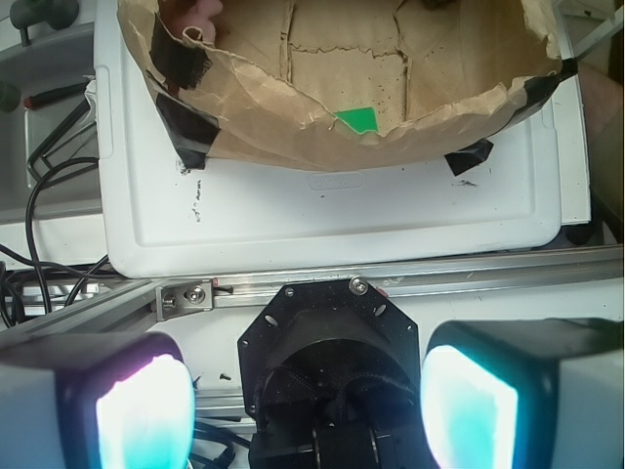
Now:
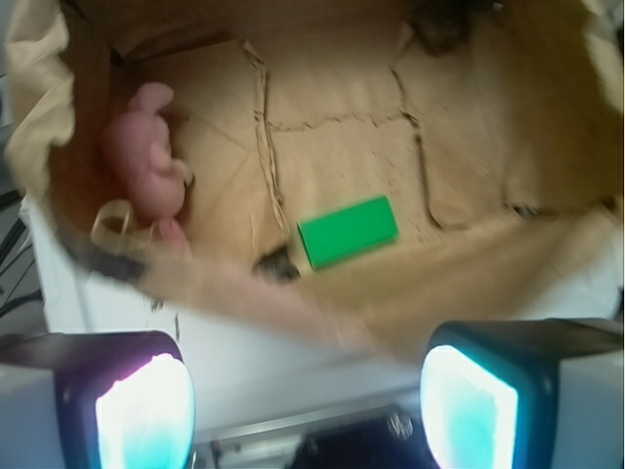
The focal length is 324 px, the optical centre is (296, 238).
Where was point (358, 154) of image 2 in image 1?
[357, 78]
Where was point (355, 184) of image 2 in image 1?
[352, 100]
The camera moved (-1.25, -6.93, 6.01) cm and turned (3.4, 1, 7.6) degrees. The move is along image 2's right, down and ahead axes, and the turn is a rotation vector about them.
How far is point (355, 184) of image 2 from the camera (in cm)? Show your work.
Match in image 1: (352, 100)
Lens distortion: small
Without the rotation = (352, 100) rotated by (-3.4, -1, -7.6) degrees = (328, 117)
Disparity in y = 117 - 184 = -67 px
Pixels from centre = 117 - 238 = -121 px
Depth = (focal length × move down - pixels from centre × move ahead) / disparity = (324 × (-6.93) - (-121) × 6.01) / (-67) = (-2245.32 - (-727.21)) / (-67) = -1518.11 / (-67) = 22.7 cm
